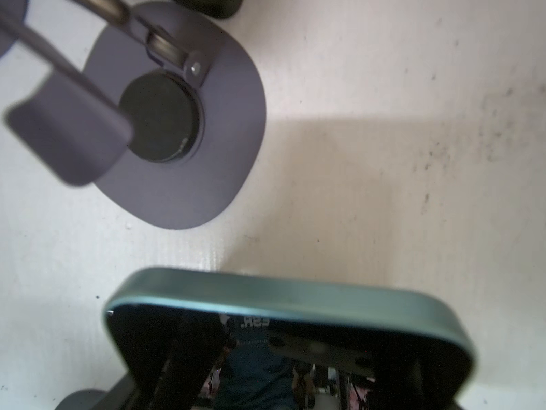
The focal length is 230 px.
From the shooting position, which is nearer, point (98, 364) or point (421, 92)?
point (421, 92)

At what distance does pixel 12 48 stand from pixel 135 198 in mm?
84

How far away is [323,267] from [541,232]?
8.5 cm

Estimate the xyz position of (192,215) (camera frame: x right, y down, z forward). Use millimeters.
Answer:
(-36, 4, 104)

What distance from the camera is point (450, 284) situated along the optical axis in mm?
95

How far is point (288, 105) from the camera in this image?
0.306 ft

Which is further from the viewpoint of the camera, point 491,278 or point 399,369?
point 491,278

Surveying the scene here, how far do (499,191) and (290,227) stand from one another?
8.2 cm

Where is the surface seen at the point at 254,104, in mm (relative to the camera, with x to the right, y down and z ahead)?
(-7, -39, 94)

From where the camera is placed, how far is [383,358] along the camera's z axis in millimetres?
73

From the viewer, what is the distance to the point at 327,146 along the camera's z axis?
0.09m

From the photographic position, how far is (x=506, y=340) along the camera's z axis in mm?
95

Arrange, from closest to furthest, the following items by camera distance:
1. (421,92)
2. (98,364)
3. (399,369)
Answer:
1. (399,369)
2. (421,92)
3. (98,364)

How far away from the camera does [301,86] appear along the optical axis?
0.300 feet

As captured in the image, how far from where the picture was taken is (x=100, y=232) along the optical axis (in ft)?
0.36

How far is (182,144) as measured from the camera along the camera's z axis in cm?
9.5

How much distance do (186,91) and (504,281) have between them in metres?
0.15

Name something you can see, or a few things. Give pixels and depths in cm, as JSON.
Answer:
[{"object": "empty purple stand", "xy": [173, 177], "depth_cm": 10.3}]
